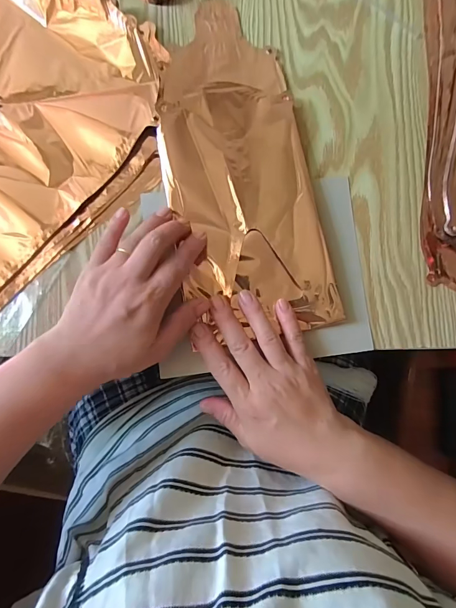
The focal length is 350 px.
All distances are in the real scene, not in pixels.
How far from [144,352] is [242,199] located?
0.519 ft

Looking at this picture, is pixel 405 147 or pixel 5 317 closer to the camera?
pixel 5 317

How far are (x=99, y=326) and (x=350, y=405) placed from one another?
40.3cm

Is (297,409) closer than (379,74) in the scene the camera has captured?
Yes

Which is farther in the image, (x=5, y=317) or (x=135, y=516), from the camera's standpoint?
(x=5, y=317)

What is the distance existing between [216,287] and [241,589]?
8.25 inches

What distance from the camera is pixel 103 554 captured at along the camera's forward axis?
22.7 cm

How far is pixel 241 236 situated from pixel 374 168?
0.484 feet

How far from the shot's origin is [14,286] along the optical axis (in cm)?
30.4

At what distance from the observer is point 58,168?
0.310 metres

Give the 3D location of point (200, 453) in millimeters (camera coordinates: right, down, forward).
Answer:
(-24, 132, 315)

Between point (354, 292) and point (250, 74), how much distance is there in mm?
227

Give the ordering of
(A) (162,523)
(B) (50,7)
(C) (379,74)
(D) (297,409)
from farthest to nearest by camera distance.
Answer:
(C) (379,74) > (B) (50,7) > (D) (297,409) > (A) (162,523)

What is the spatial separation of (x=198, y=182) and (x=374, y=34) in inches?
9.35

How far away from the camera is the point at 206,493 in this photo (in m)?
0.279

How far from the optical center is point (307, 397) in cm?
28.4

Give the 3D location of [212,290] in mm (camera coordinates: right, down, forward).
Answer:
(-13, -12, 314)

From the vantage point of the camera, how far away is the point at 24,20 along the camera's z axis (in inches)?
12.30

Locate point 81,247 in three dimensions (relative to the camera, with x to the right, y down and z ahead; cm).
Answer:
(-12.8, -4.9, 31.3)

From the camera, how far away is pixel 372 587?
20.0cm

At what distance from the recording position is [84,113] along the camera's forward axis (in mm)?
314

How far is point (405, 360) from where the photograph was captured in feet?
2.231

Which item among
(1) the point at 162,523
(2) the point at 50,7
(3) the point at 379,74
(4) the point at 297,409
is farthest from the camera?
(3) the point at 379,74
